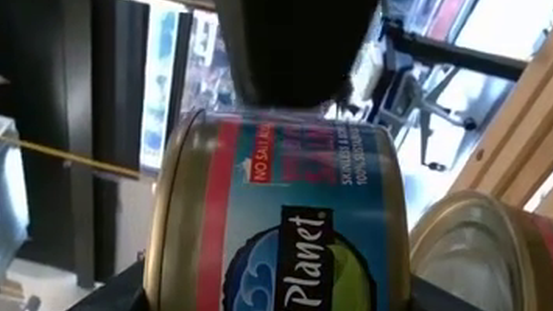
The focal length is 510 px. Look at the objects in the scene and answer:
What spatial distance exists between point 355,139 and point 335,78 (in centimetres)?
3.7

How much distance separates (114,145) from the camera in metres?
3.81

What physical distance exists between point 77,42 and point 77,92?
38.5 centimetres

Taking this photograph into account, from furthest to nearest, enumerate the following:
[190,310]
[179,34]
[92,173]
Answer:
[92,173], [179,34], [190,310]

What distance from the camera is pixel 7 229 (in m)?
3.68

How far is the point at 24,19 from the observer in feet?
10.94

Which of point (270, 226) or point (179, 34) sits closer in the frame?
point (270, 226)

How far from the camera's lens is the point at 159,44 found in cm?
338.5

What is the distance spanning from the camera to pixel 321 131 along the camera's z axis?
98 mm

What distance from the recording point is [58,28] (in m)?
3.35

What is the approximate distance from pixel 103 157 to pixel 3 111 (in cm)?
84.3

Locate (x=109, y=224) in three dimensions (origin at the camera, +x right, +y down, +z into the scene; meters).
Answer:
(-1.451, 0.602, 4.229)

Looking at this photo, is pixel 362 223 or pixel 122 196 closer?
pixel 362 223

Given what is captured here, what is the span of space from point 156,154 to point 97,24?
104.9 centimetres

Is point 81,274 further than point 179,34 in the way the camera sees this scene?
Yes

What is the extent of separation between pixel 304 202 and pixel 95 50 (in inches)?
144.00

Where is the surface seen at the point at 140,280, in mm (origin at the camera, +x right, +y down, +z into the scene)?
(-23, 22, 84)

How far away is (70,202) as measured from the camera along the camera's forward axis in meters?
4.10

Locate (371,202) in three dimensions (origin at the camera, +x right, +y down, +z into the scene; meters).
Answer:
(0.016, 0.008, 0.088)

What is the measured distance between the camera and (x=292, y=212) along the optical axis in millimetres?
86

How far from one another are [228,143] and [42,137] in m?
4.16

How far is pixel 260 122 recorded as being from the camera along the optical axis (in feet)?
0.32

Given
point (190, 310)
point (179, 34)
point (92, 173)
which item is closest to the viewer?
point (190, 310)
